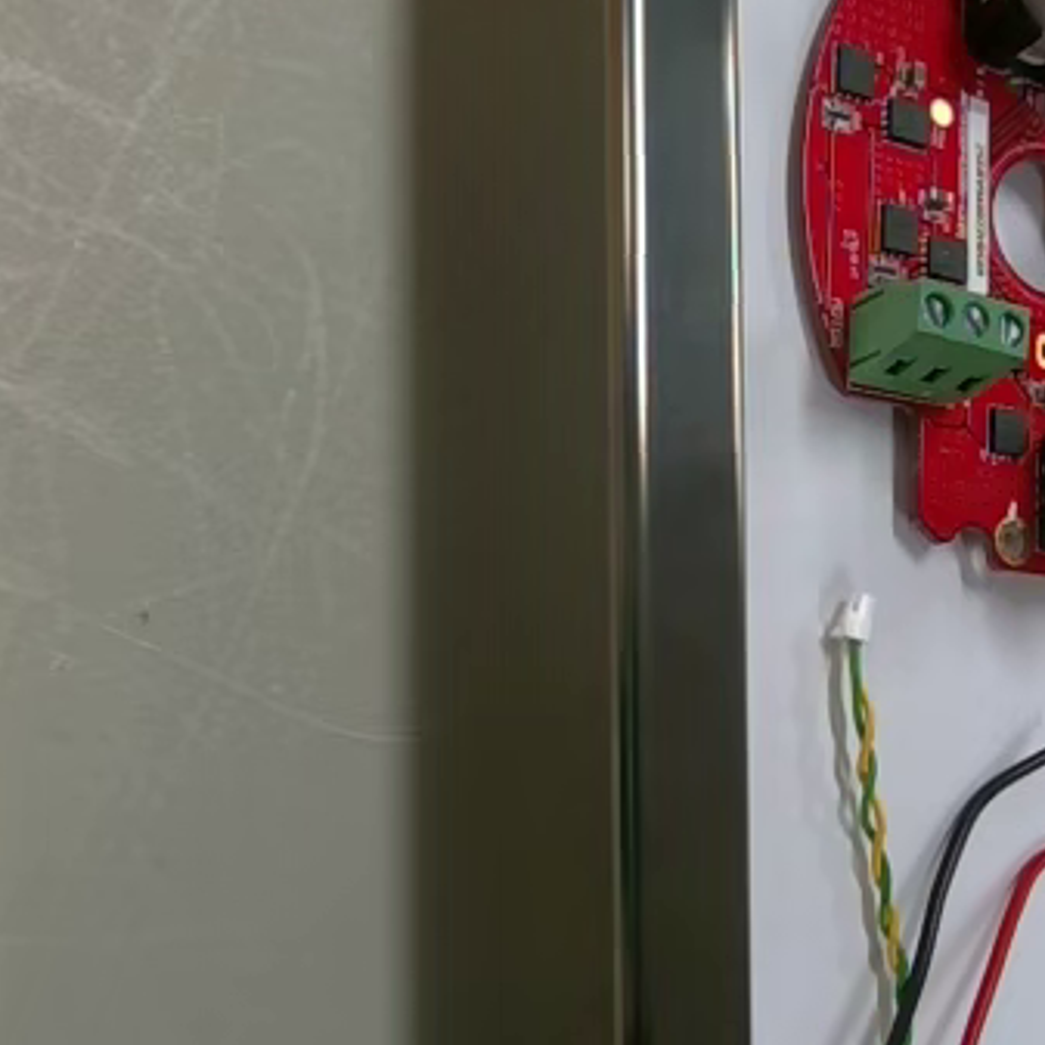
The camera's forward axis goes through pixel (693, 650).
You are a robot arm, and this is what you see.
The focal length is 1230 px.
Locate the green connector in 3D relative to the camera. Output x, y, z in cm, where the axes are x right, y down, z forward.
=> [2.4, -3.5, 13.7]
